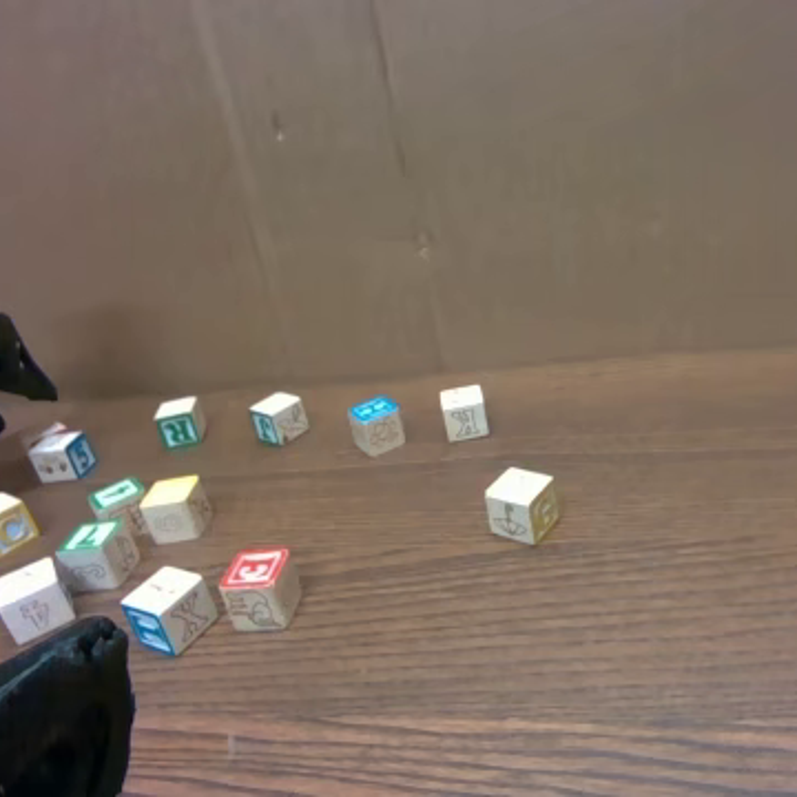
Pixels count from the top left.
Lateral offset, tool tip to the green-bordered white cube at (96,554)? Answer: left: 24.1 cm
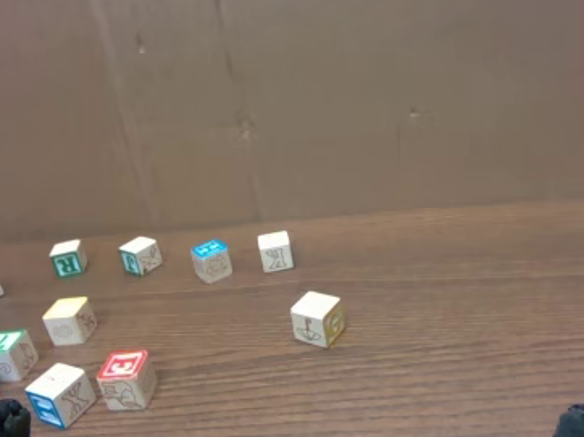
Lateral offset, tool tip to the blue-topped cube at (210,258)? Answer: left: 9.7 cm
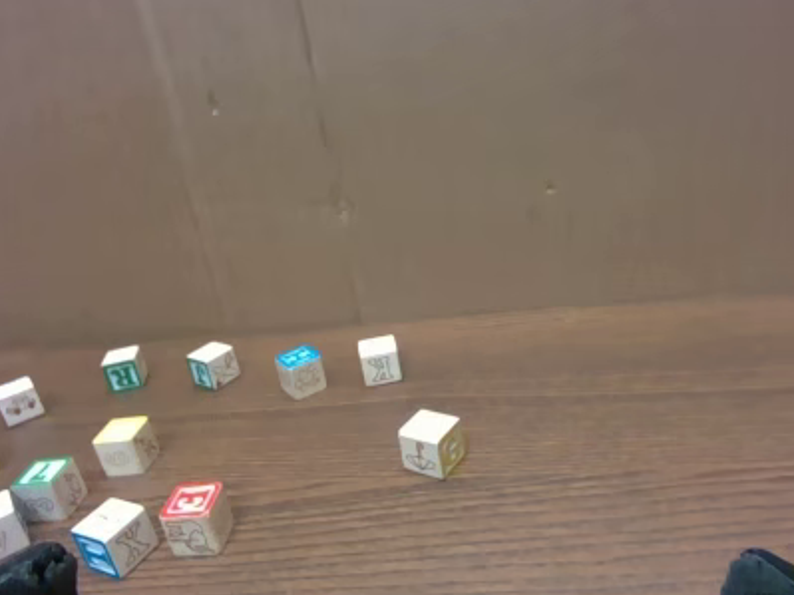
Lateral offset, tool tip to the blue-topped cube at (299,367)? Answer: left: 9.7 cm
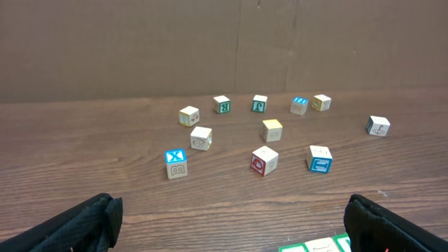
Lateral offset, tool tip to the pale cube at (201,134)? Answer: left: 4.1 cm
